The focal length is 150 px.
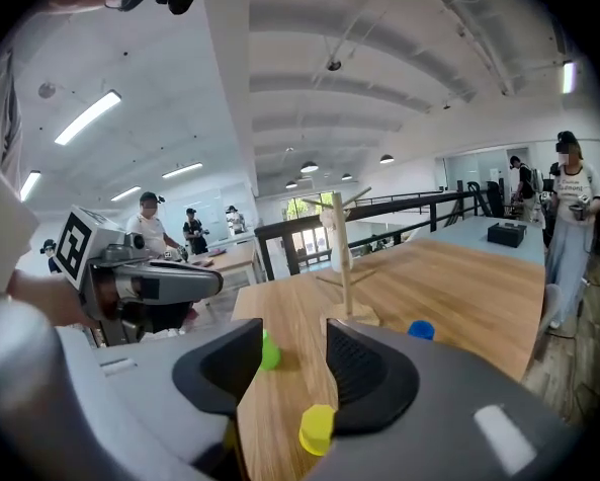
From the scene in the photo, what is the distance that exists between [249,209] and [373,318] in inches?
215.48

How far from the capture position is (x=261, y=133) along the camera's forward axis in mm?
3847

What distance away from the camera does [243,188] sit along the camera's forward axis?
506.0cm

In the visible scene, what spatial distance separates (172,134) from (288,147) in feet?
12.085

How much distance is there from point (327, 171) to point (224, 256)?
656.2 cm

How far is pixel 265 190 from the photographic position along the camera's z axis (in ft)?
20.964

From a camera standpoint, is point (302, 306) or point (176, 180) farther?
point (176, 180)

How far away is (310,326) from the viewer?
1.319 ft

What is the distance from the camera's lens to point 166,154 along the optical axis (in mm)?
3195

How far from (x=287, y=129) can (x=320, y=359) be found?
16.462 feet

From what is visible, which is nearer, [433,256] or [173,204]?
[433,256]

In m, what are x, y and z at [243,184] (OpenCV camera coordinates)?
(-1.984, -1.973, 5.014)

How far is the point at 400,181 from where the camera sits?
5578 mm

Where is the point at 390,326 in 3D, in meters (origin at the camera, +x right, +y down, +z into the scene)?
(0.234, 0.220, 0.334)

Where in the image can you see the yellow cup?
(319, 429)

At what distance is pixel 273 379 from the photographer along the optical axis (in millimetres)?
251

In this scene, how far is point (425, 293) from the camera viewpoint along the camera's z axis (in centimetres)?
41.2
